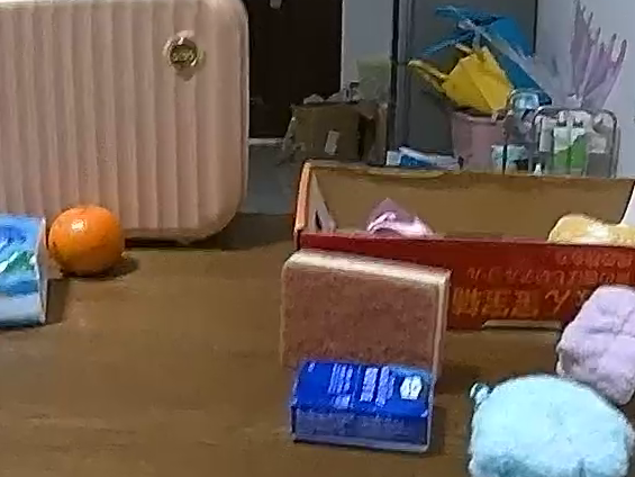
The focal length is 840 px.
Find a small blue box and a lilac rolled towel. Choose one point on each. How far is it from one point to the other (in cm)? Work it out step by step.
Small blue box: pixel (362, 404), depth ≈ 43.8 cm
Lilac rolled towel: pixel (617, 336), depth ≈ 48.3 cm
Gap in the image plane ≈ 16.3 cm
Depth gap = 48.3 - 43.8 = 4.5 cm
Total distance = √(gap in the image plane² + depth gap²) = √(16.3² + 4.5²) = 16.9 cm
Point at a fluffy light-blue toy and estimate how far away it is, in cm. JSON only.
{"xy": [550, 434], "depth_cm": 39.5}
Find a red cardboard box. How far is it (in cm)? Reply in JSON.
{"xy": [519, 252], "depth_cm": 56.2}
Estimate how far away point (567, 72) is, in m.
2.668
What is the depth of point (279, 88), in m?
4.940
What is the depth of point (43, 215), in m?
0.738
